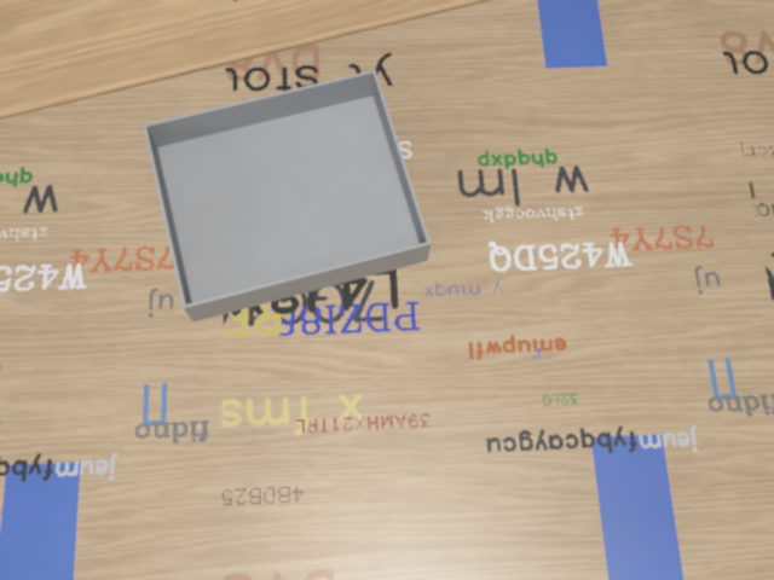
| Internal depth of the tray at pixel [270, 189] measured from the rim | 0.024 m |
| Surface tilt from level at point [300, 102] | 90° |
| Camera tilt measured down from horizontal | 72° |
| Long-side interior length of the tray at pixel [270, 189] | 0.124 m |
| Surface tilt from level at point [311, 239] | 0° |
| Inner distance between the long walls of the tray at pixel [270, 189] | 0.101 m |
